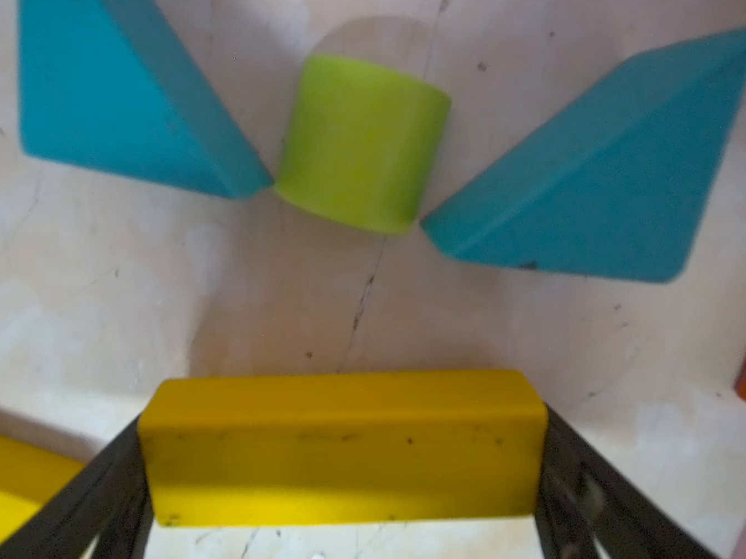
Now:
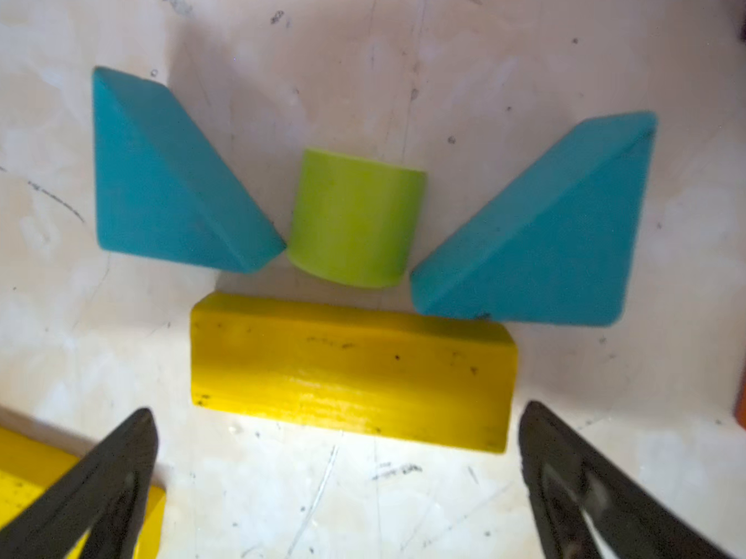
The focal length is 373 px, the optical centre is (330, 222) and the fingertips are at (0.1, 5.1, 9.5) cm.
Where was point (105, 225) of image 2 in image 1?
[32, 122]
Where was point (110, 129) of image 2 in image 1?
out of view
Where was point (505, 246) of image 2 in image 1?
[558, 182]
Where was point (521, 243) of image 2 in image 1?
[577, 179]
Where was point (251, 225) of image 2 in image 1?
[234, 144]
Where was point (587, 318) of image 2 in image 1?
[645, 272]
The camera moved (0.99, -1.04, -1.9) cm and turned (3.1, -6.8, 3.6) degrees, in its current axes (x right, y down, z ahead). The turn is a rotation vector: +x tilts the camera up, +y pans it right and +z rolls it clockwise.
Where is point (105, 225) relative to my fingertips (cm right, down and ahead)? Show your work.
Match in image 1: (32, 122)
Lens distortion: small, but non-square pixels can throw off triangulation
Estimated depth: about 9.0 cm
Right of the camera = (x - centre x) * depth / focal length = (105 - 330) * 9.0 / 373 = -5.4 cm
Down from the camera = (y - centre y) * depth / focal length = (225 - 222) * 9.0 / 373 = 0.1 cm
From the fingertips = (right, down, depth) - fingertips = (-5.4, 0.1, 9.0) - (0.1, 5.1, 9.5) = (-5.5, -5.0, -0.5) cm
Between the fingers? no
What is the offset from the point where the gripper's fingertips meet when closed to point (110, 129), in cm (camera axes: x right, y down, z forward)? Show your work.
Match in image 1: out of view, so can't triangulate
Estimated depth: about 8.7 cm
Right of the camera: about -5.1 cm
Down from the camera: about -2.0 cm
From the fingertips = (right, down, depth) - fingertips = (-5.1, -2.0, 8.7) - (0.1, 5.1, 9.5) = (-5.2, -7.1, -0.8) cm
Between the fingers? no
